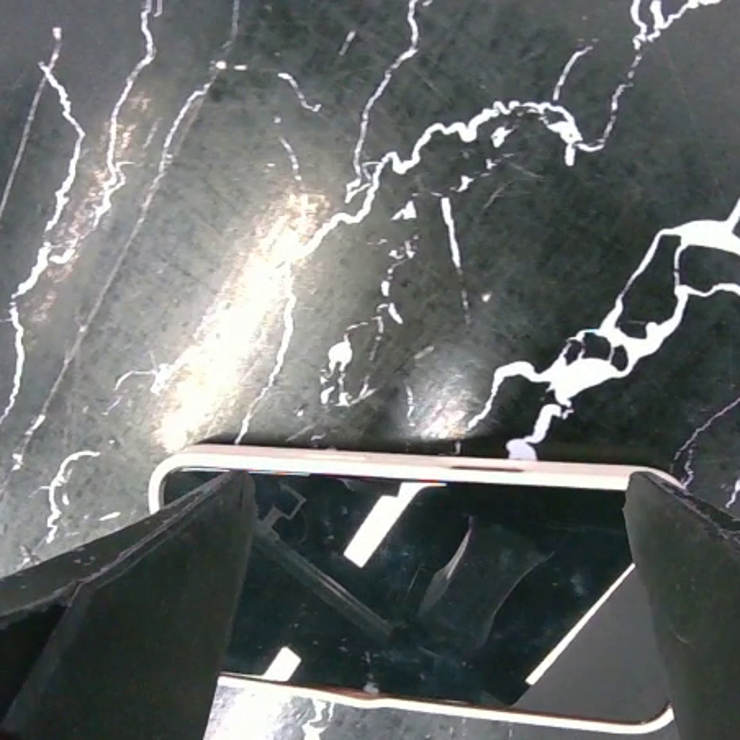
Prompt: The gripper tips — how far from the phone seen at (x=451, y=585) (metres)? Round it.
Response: 0.04

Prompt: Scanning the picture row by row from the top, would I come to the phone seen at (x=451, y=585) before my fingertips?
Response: no

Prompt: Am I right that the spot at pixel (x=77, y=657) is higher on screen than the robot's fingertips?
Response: no

